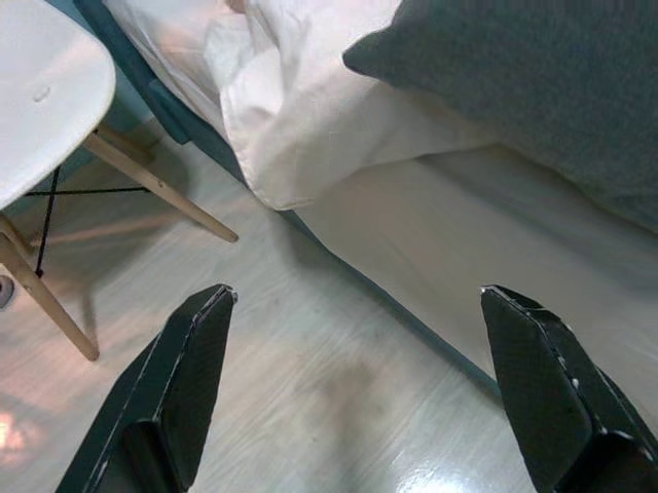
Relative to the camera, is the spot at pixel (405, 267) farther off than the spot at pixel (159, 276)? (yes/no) No.
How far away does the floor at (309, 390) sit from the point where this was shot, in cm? Approximately 68.7cm.
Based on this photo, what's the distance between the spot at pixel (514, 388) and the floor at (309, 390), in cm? Approximately 63.3cm.
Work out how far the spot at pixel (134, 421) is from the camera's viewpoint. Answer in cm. Approximately 6.5cm.
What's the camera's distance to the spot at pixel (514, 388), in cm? Approximately 9.4cm.
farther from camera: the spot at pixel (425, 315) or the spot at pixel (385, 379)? The spot at pixel (385, 379).
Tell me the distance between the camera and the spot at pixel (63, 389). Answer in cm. Approximately 77.0cm.
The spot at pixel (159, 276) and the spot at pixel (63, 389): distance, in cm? Approximately 26.5cm.
